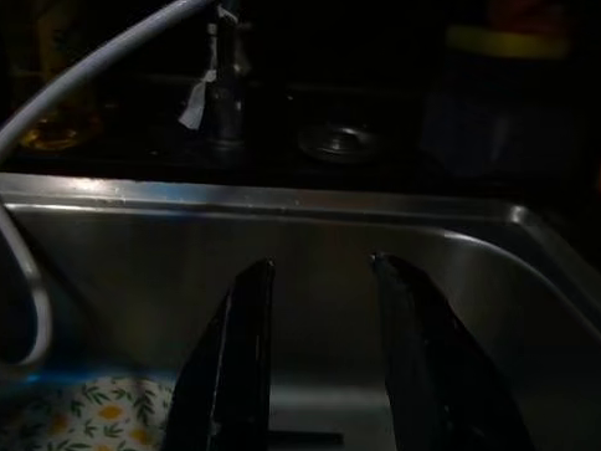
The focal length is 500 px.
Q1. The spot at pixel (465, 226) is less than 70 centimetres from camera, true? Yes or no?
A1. yes

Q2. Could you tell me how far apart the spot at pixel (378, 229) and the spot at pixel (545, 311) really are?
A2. roughly 13.2 centimetres

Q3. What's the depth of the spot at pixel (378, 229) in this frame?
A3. Its depth is about 40.3 centimetres.

